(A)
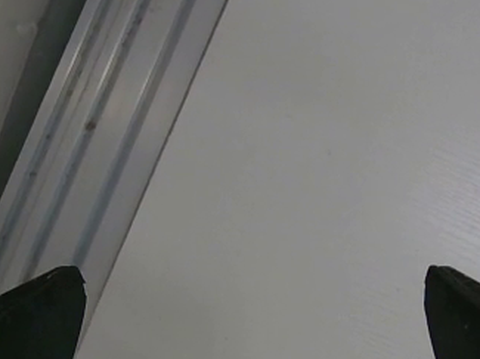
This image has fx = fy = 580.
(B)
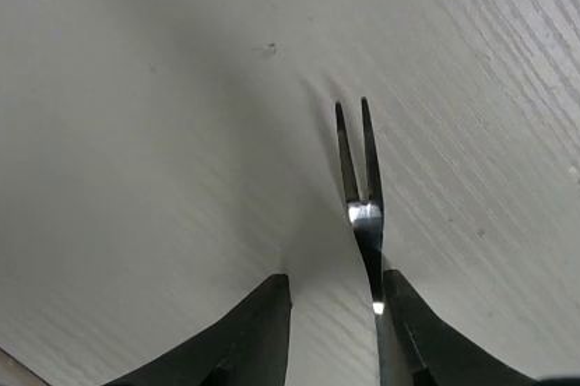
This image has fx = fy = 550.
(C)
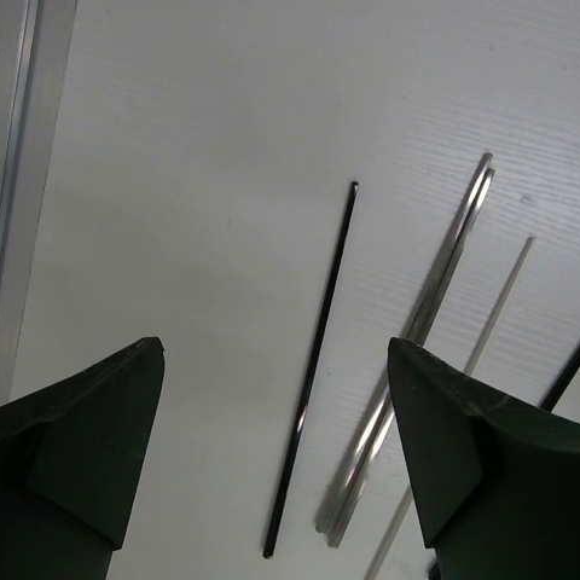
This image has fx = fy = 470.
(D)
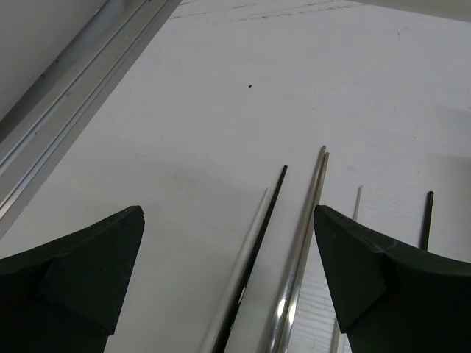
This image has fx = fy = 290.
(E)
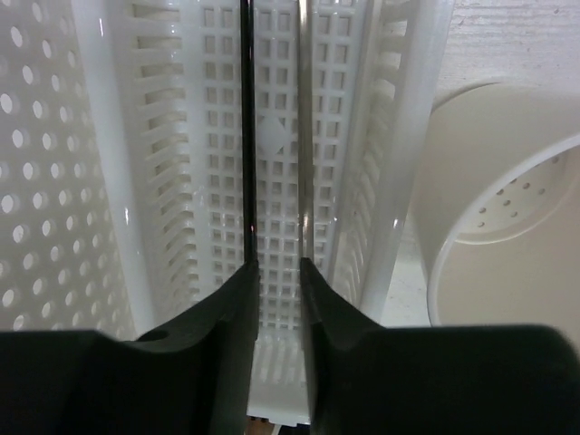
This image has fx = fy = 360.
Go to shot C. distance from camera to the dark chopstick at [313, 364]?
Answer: 26.5 centimetres.
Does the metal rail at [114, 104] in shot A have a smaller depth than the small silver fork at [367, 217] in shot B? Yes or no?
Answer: No.
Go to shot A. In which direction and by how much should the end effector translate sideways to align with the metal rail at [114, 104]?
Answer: Left by 10.3 centimetres.
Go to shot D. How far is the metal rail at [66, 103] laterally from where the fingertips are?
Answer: Left by 17.5 centimetres.
